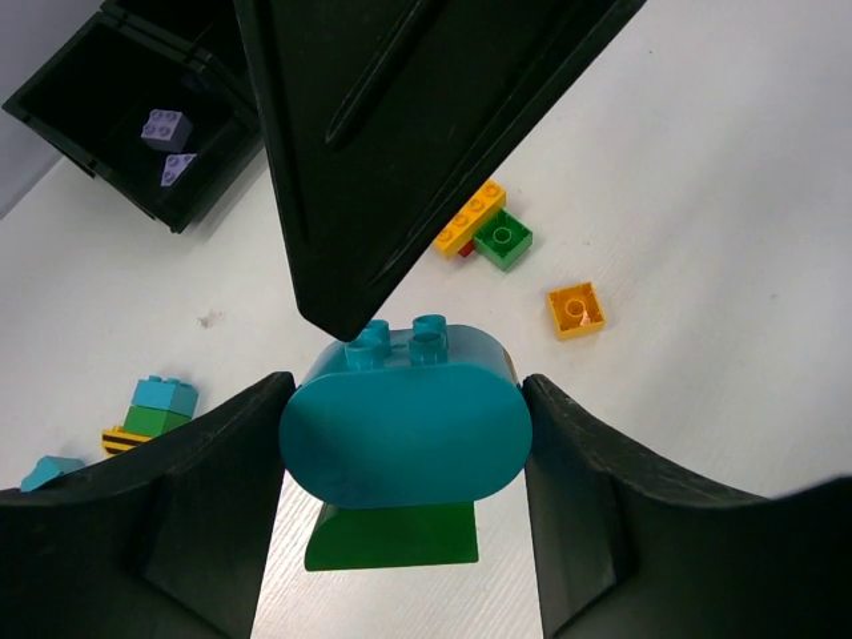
estimated width of the green brick seen at (x=503, y=238)	35 mm
3D dist the green lego seen at (x=413, y=535) to the rounded teal lego seen at (x=424, y=426)	32 mm
the green brick seen at (x=503, y=238) z distance from camera	389 mm
the lilac lego seen at (x=167, y=129) measured width	37 mm
true width of the rounded teal lego seen at (x=424, y=426)	58 mm
the green lego seen at (x=413, y=535) width (real)	15 mm
closer: the lilac lego seen at (x=167, y=129) or the rounded teal lego seen at (x=424, y=426)	The rounded teal lego
